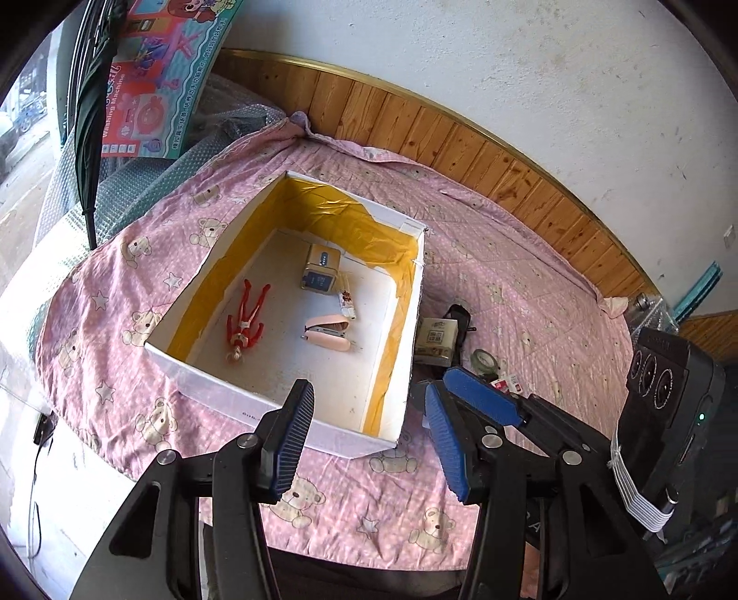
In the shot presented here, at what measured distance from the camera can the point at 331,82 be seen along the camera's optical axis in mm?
543

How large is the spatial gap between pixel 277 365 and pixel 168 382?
142mm

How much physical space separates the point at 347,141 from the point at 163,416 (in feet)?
2.444

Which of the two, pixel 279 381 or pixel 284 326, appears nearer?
pixel 279 381

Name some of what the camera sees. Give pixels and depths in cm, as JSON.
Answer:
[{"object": "red doll", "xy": [245, 319], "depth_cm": 33.9}, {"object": "white cardboard box", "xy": [210, 390], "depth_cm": 21.2}, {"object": "pink bear-print quilt", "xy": [508, 286], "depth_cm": 58.5}, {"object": "pink stapler", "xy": [325, 330], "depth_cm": 36.4}, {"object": "small printed packet", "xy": [346, 300], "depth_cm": 41.1}]

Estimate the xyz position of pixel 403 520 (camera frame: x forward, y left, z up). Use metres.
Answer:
(0.273, -0.041, -0.249)

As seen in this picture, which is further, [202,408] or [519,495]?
[202,408]

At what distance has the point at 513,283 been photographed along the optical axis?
0.623 meters

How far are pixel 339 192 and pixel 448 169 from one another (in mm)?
452

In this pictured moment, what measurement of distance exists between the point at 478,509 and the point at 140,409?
1.439ft

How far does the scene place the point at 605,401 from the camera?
0.530 meters

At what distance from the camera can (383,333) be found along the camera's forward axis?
41.0 centimetres

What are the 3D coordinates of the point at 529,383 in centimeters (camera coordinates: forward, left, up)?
(46.2, -30.3, -13.4)

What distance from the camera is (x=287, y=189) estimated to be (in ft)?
1.254

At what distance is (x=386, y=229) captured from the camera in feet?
1.351

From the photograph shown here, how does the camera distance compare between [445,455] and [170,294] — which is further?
[170,294]

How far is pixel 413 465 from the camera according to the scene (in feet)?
1.039

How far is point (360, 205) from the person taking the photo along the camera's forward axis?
387 millimetres
